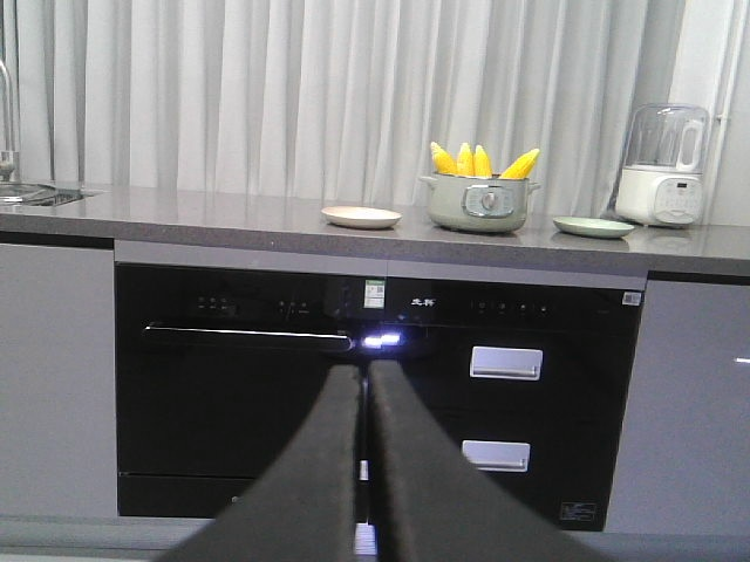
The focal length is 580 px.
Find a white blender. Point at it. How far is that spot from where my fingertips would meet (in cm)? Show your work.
Where the fingertips would meet: at (364, 402), depth ≈ 12.0 cm
White blender: at (665, 164), depth ≈ 172.6 cm
Forward = object depth − fingertip depth = 172.6 − 12.0 = 160.6 cm
Right of the fingertips ≈ 88.6 cm
Down from the fingertips ≈ -30.5 cm
Total distance = √(forward² + right² + down²) = √(160.6² + 88.6² + (-30.5)²) = 185.9 cm
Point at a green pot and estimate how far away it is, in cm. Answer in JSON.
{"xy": [479, 207], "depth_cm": 131.6}
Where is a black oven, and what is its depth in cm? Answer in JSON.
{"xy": [236, 399], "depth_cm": 129.2}
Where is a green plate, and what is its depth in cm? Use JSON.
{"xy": [594, 228], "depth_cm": 141.1}
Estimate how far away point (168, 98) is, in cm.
177.6
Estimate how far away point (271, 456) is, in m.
1.330
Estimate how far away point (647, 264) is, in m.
1.272
